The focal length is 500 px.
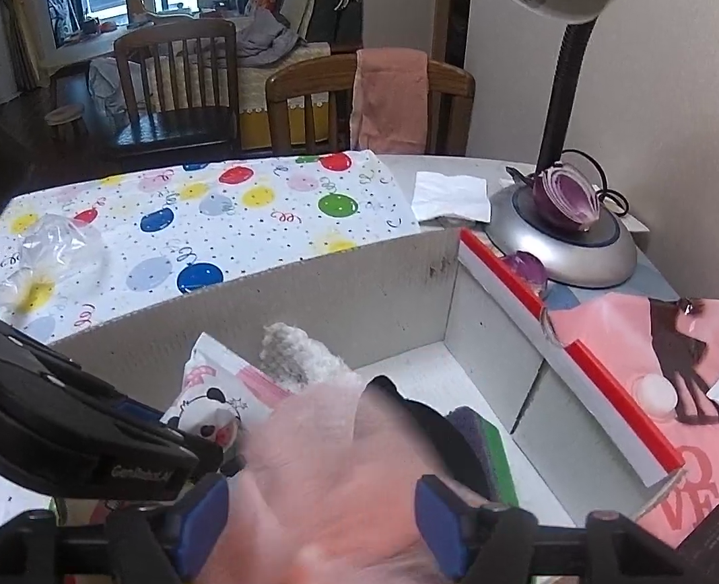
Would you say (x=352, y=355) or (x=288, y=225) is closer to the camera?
(x=352, y=355)

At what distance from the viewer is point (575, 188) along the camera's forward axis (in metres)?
0.457

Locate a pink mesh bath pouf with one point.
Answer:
(329,515)

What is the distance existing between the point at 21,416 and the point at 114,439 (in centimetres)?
2.7

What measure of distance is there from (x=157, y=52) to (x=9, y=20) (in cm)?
337.8

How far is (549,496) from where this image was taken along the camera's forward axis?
0.939 feet

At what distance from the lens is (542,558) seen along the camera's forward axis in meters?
0.084

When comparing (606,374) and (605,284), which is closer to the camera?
(606,374)

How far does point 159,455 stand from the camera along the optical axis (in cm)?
13.3

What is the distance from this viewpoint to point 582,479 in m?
0.257

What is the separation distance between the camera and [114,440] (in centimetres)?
11.8

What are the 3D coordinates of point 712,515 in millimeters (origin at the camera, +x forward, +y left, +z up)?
(259, -251, -142)

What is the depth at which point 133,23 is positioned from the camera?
10.993 feet

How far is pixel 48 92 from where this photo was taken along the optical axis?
11.382 ft

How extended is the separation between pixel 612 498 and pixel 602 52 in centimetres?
60.7

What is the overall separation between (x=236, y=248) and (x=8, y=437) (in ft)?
1.269

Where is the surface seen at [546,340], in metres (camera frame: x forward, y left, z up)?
(0.266, -0.104, -0.025)

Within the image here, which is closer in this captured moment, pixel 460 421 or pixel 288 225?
pixel 460 421
